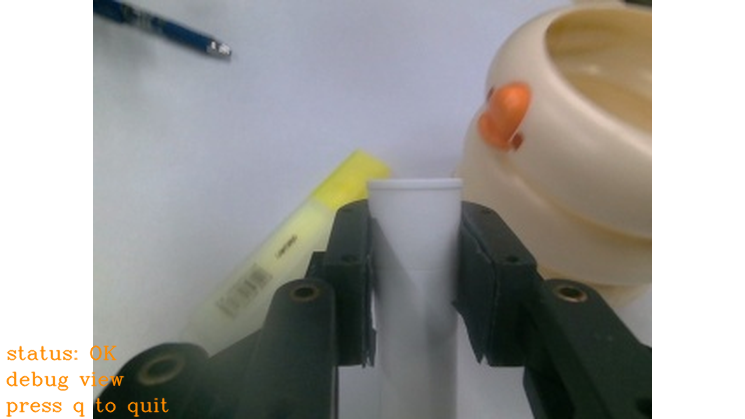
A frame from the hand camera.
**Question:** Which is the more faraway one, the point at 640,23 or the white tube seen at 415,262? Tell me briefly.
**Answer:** the point at 640,23

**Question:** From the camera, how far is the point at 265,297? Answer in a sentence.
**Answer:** It's roughly 15.4 cm from the lens.

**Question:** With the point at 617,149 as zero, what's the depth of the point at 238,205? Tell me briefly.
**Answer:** Roughly 9.3 cm.

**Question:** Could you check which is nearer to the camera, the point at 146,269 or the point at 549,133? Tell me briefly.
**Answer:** The point at 549,133, by the look of it.

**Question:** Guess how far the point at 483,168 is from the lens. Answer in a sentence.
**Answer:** It's roughly 14.6 cm from the lens.

